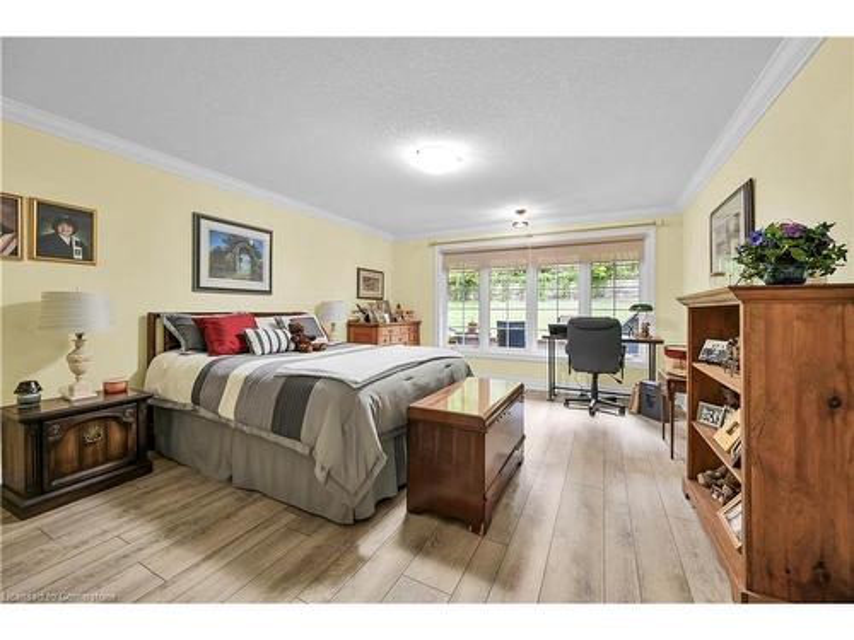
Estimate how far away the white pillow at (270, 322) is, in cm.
342.1
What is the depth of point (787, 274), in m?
1.22
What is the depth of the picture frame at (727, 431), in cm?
163.7
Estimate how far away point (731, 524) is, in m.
1.55
